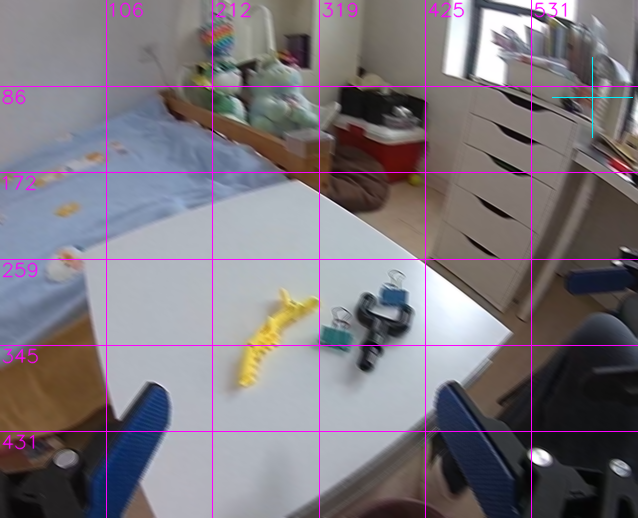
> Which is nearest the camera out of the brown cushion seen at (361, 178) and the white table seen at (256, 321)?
Going with the white table.
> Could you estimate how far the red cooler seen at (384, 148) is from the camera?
The depth is 153.4 cm.
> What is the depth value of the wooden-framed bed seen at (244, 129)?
Roughly 71.7 cm from the viewpoint.
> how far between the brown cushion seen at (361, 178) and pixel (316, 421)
About 139.3 cm.
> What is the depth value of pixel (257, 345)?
That's 24.8 cm.
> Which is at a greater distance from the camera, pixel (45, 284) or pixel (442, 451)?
That would be pixel (442, 451).
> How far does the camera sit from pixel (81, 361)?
The depth is 42.1 cm.
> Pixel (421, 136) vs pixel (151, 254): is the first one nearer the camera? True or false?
false
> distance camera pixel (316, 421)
Close to 21.2 cm.
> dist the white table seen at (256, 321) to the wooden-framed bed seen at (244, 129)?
Straight line: 57.5 cm.
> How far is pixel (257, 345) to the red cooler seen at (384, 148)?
My estimate is 147.2 cm.
